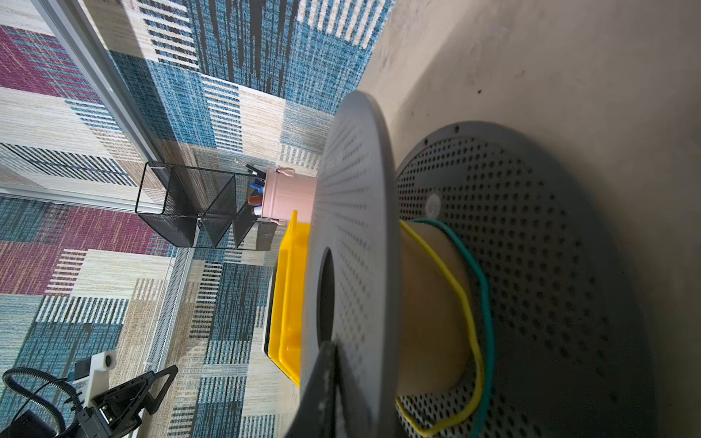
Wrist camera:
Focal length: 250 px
**Depth estimate for point (293, 285), please. Measure in meters.**
That's 0.243 metres.

**Depth estimate for point (112, 191), please. Measure in meters.**
That's 0.814 metres.

**Depth estimate for point (138, 68), please. Measure in meters.**
That's 0.413 metres.

**Depth estimate for point (87, 230), please. Measure in meters.**
That's 0.830 metres.

**Depth estimate for point (458, 195), please. Measure in meters.**
That's 0.139 metres.

**Depth estimate for point (280, 127), please. Measure in meters.**
That's 0.533 metres.

**What's the depth of point (55, 169) in this frame? Measure in meters.**
Roughly 0.680 metres from the viewpoint.

